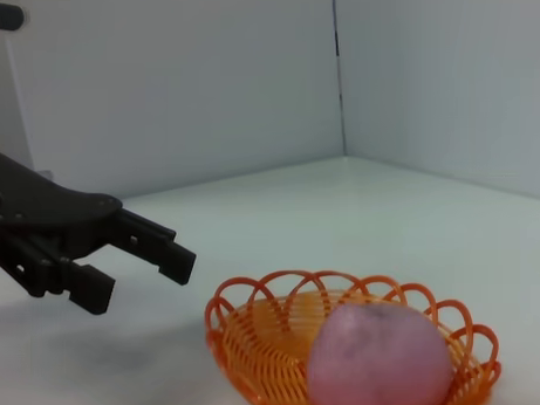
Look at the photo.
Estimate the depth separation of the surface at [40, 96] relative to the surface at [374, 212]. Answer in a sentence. The gap is 11 cm.
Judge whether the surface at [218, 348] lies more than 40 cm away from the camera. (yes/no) No
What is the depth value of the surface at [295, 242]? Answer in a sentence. It's 61 cm away.
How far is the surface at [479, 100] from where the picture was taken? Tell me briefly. Roughly 71 cm.
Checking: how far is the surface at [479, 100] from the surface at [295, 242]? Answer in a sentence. It comes to 26 cm.
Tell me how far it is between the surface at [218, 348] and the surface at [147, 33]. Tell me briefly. Around 55 cm.
